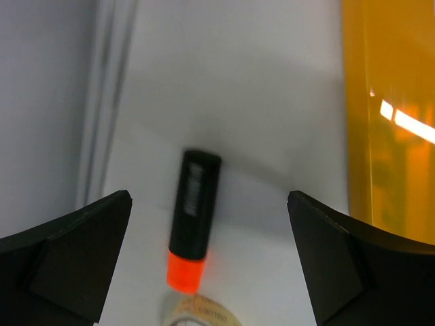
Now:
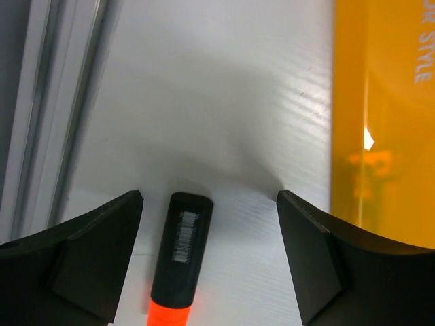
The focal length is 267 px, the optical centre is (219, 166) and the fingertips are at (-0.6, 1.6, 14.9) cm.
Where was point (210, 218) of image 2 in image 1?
[218, 174]
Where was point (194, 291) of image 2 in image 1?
[207, 245]
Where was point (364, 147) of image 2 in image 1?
[380, 113]
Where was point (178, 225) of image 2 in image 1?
[188, 179]
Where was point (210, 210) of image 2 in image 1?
[217, 167]
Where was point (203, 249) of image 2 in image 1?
[213, 205]
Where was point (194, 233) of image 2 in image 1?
[201, 187]
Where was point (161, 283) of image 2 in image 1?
[176, 235]
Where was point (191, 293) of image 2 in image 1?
[203, 246]
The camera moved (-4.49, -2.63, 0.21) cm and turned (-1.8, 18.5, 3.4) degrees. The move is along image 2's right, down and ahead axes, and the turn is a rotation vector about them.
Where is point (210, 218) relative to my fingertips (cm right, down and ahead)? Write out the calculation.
Match in image 1: (218, 174)
Lens distortion: small
Without the rotation = (218, 174) rotated by (1.8, -18.5, -3.4) degrees = (129, 168)
Disparity in x = 129 − 210 = -81 px
Pixels from centre = 129 − 219 = -90 px
Depth = (focal length × move right − pixels from centre × move ahead) ÷ disparity = (267 × (-4.49) − (-90) × 0.21) ÷ (-81) = (-1198.83 − (-18.9)) ÷ (-81) = -1179.93 ÷ (-81) = 14.6 cm
Right of the camera = (x − centre x) × depth ÷ focal length = (210 − 219) × 14.6 ÷ 267 = -0.5 cm
Down from the camera = (y − centre y) × depth ÷ focal length = (218 − 166) × 14.6 ÷ 267 = 2.8 cm
From the fingertips = (right, down, depth) − fingertips = (-0.5, 2.8, 14.6) − (-0.6, 1.6, 14.9) = (0.1, 1.2, -0.3) cm
Between the fingers? yes
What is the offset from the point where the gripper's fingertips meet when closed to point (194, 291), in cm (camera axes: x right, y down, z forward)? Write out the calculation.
Match in image 1: (207, 245)
Lens distortion: small
Without the rotation = (207, 245) rotated by (1.8, -18.5, -3.4) degrees = (122, 244)
Disparity in x = 122 − 194 = -72 px
Pixels from centre = 122 − 219 = -97 px
Depth = (focal length × move right − pixels from centre × move ahead) ÷ disparity = (267 × (-4.49) − (-97) × 0.21) ÷ (-72) = (-1198.83 − (-20.37)) ÷ (-72) = -1178.46 ÷ (-72) = 16.4 cm
Right of the camera = (x − centre x) × depth ÷ focal length = (194 − 219) × 16.4 ÷ 267 = -1.5 cm
Down from the camera = (y − centre y) × depth ÷ focal length = (291 − 166) × 16.4 ÷ 267 = 7.7 cm
From the fingertips = (right, down, depth) − fingertips = (-1.5, 7.7, 16.4) − (-0.6, 1.6, 14.9) = (-0.9, 6.1, 1.5) cm
Between the fingers? no
